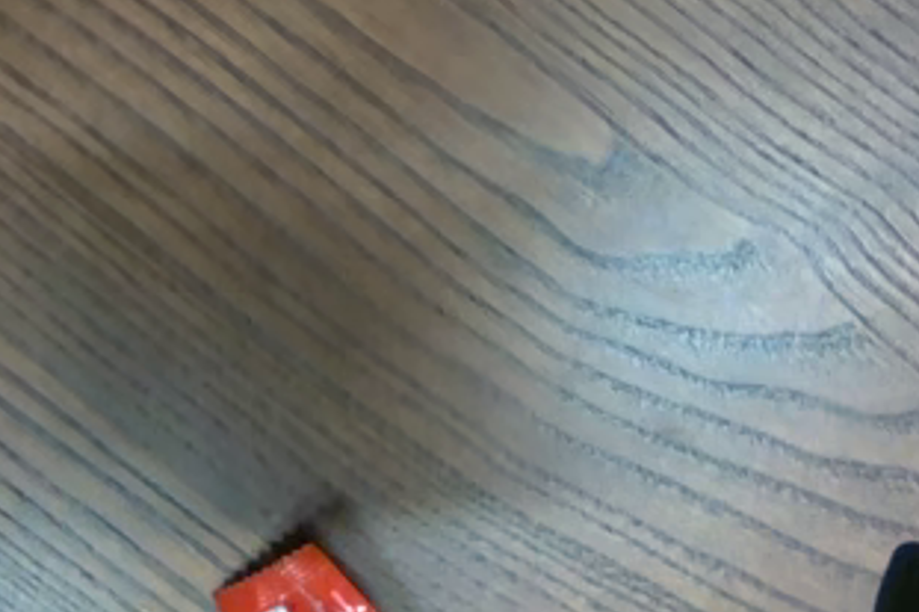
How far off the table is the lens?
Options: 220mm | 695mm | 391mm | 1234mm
220mm
